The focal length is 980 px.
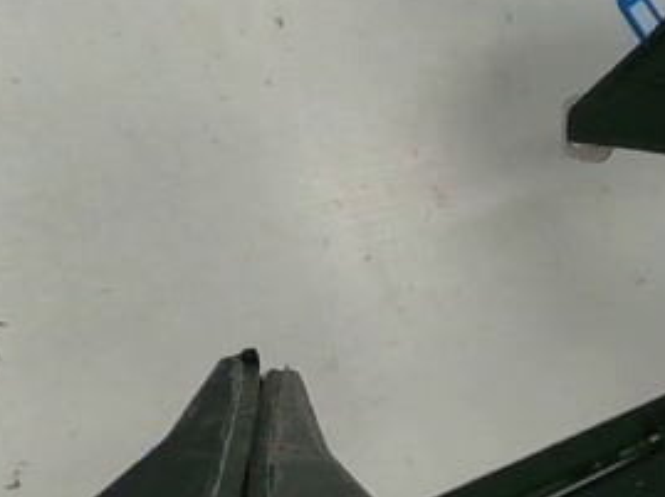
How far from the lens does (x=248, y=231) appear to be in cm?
40.7

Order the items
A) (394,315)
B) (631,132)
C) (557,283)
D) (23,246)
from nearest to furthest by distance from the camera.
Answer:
(631,132), (23,246), (394,315), (557,283)

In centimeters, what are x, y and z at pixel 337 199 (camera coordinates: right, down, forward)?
(0.2, -2.2, 43.0)

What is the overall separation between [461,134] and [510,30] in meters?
0.071

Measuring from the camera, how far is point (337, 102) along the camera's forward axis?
1.454 feet

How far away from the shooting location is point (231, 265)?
399 mm

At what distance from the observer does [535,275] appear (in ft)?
1.539

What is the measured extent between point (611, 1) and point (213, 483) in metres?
0.501

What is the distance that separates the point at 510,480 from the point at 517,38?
22.2 centimetres

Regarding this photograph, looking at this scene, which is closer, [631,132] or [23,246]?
[631,132]

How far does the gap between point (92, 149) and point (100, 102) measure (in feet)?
0.067

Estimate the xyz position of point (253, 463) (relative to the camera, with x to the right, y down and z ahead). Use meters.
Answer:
(-0.008, 0.023, 0.102)

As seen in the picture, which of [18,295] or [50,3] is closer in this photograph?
[18,295]

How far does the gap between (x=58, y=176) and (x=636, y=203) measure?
29.7 cm

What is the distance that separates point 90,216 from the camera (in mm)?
378

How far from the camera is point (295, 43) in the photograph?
1.446 feet

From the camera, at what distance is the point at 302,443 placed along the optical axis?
108 millimetres

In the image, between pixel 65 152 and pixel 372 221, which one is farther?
pixel 372 221

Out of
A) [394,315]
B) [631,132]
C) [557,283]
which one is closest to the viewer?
[631,132]

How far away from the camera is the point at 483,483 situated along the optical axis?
0.428m

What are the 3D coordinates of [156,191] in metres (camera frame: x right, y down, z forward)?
(-0.071, -0.023, 0.393)

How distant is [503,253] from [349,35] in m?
0.125

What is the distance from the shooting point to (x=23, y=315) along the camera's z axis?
1.168 ft
